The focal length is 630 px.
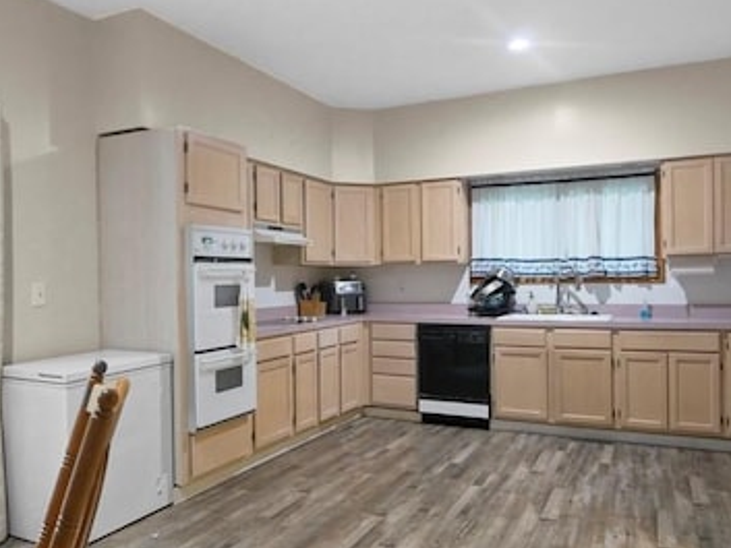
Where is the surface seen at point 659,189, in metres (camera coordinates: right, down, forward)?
(2.25, -0.65, 5.15)

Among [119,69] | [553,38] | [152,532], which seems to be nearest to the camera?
[152,532]

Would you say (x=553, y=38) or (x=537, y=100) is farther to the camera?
(x=537, y=100)

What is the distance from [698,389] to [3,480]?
4.31 metres

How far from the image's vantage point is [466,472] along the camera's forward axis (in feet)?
13.0

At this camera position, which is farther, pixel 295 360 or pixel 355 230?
pixel 355 230

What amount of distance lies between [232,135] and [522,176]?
2552mm

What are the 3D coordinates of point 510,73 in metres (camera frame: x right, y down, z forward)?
(1.08, -1.52, 4.96)

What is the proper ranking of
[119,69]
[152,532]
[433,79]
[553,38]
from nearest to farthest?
1. [152,532]
2. [119,69]
3. [553,38]
4. [433,79]

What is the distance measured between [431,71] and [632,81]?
155cm

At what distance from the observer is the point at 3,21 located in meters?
3.07

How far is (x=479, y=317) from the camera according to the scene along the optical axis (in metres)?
5.28

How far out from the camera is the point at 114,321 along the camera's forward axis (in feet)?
11.7

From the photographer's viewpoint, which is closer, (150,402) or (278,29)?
(150,402)

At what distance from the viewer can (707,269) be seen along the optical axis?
5033 millimetres

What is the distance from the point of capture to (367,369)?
5430mm

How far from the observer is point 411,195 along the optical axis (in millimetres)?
5733

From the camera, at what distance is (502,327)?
4.98 meters

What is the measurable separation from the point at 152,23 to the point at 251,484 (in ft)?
9.09

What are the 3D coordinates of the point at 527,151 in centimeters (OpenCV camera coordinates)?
(130, -100, 535)

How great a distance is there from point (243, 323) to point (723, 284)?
361 centimetres

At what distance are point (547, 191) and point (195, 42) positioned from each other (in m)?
3.16

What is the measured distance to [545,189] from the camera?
18.3ft
